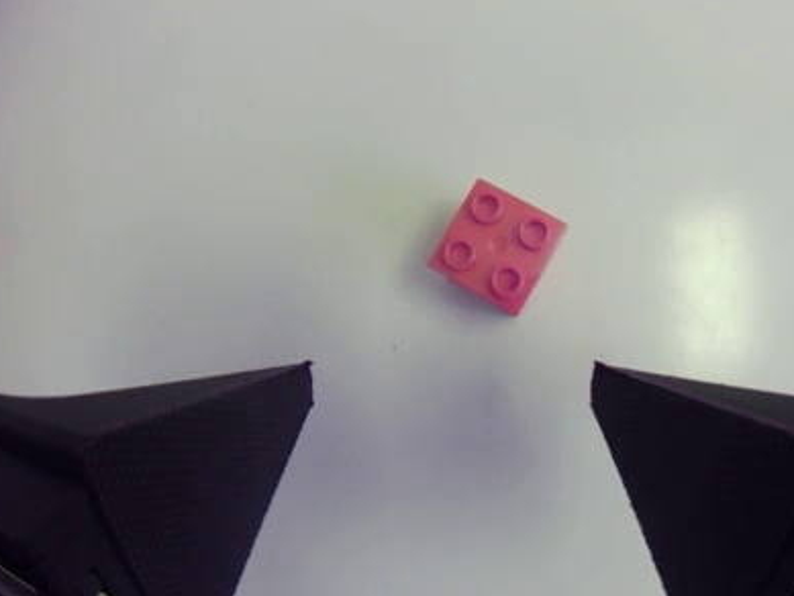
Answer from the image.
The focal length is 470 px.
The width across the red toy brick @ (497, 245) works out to 3 cm.
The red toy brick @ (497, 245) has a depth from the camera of 14 cm.
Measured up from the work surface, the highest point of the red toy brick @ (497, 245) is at 4 cm.
